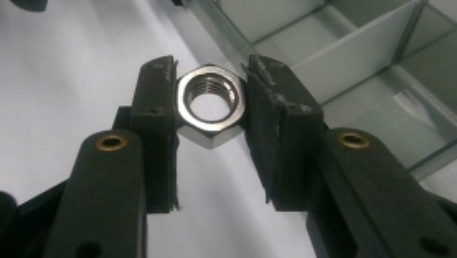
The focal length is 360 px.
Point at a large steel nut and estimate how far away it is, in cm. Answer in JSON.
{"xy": [212, 80], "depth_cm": 10.3}
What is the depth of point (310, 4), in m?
0.19
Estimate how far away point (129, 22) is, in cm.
22.1
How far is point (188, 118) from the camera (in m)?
0.09
